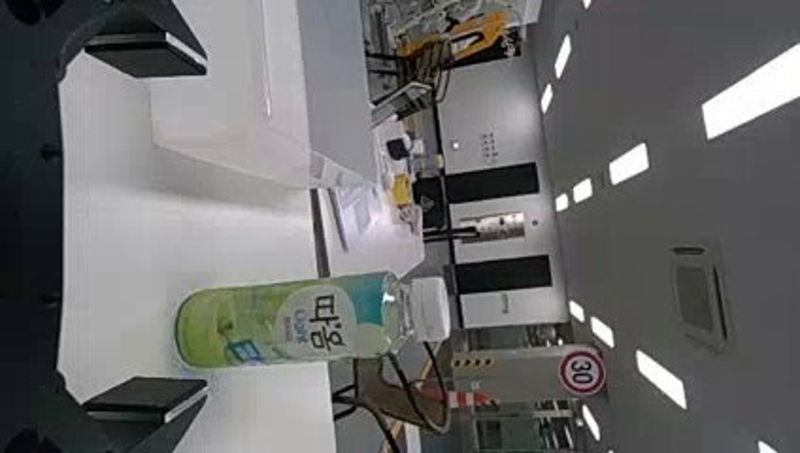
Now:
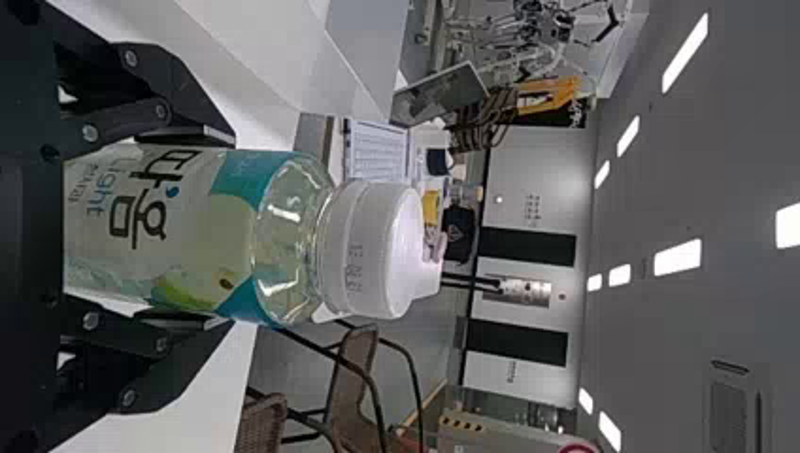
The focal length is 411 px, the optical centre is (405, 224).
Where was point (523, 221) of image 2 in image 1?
[483, 161]
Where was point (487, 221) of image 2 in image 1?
[449, 169]
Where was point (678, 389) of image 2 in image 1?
[651, 281]
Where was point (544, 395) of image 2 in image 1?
[539, 316]
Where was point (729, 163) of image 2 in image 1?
[656, 67]
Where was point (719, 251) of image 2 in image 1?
[663, 151]
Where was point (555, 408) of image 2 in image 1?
[551, 325]
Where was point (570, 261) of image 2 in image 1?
[535, 187]
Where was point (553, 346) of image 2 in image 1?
[537, 270]
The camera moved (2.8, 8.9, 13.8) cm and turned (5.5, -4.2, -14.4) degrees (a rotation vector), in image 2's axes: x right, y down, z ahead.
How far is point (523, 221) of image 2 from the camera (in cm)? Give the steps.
Match in image 1: (483, 161)
Lens distortion: small
With the camera's turn undone = (483, 161) rotated by (-5.5, 4.2, 14.4) degrees = (522, 225)
Disparity in y = 225 - 221 = 4 px, too small to triangulate
Estimated depth ≈ 819.6 cm
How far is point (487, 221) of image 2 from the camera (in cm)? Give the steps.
Match in image 1: (449, 169)
Lens distortion: small
With the camera's turn undone = (449, 169) rotated by (-5.5, 4.2, 14.4) degrees = (487, 224)
Disparity in y = 224 - 221 = 3 px, too small to triangulate
Estimated depth ≈ 834.5 cm
